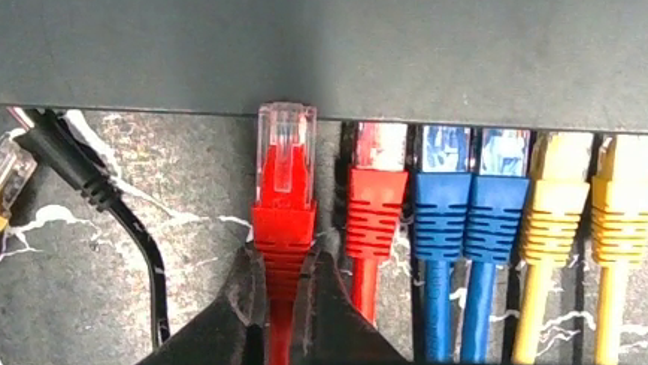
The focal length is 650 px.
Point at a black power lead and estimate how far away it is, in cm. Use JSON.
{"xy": [47, 139], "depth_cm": 15.7}
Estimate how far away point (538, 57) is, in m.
0.14
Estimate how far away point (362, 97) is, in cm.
13.9
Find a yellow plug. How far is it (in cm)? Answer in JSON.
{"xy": [562, 150], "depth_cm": 15.2}
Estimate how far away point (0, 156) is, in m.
0.16
